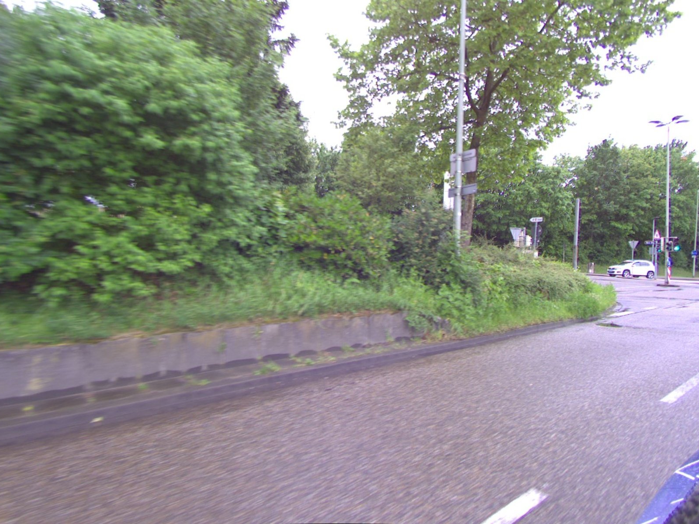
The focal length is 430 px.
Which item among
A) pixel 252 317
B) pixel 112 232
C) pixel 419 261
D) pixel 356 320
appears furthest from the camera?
pixel 419 261

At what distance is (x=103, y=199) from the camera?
15.7 ft

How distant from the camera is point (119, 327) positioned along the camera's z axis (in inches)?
188

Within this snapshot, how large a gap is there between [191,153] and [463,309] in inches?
228

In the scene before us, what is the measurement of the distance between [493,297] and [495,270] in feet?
5.22

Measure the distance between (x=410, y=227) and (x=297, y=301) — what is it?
12.9 ft

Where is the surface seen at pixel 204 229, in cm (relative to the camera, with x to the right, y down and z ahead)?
(-203, -44, 600)

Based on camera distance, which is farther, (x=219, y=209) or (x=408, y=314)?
(x=408, y=314)

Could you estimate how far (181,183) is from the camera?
5.77 m

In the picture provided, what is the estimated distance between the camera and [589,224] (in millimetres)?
51557

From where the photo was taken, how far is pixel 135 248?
5.15 metres

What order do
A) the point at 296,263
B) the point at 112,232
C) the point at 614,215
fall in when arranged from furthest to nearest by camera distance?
the point at 614,215, the point at 296,263, the point at 112,232

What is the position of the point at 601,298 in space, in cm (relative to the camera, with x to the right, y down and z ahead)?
(777, 108, 1354)

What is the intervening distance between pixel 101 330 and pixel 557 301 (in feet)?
34.9

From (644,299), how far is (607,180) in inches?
1551

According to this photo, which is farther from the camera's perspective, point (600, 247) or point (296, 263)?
point (600, 247)

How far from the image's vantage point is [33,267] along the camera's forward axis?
4.82 m

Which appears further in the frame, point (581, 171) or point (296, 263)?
point (581, 171)

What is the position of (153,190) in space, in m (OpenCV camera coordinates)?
(-2.30, -0.81, 5.03)

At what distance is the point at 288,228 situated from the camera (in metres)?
7.66

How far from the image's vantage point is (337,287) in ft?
23.3

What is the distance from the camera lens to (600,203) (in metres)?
51.1

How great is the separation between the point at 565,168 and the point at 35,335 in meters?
56.1
